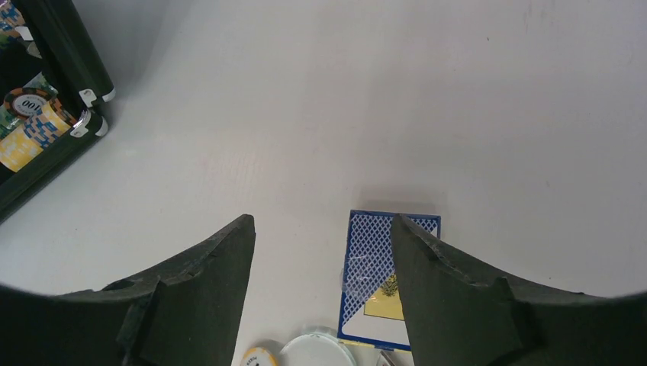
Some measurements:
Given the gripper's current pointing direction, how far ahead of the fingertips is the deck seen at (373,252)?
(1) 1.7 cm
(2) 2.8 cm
2
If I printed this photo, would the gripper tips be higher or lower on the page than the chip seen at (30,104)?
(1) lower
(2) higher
1
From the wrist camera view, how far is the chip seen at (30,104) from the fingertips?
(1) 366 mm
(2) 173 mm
1
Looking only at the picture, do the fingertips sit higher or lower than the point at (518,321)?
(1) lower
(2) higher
2
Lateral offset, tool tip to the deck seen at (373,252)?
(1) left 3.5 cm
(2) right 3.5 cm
2
